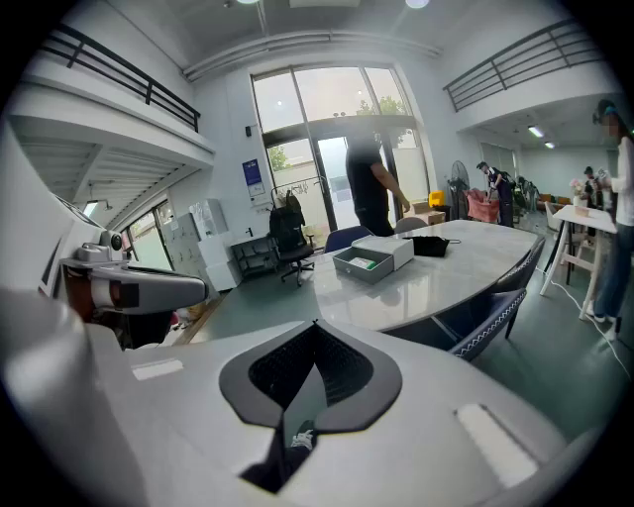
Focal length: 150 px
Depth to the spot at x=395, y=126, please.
Approx. 2.47 m.
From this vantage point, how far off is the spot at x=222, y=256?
Approx. 2.35 m.
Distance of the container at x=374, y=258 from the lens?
Approx. 0.57 m.
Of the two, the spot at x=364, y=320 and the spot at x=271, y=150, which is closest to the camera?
The spot at x=364, y=320.
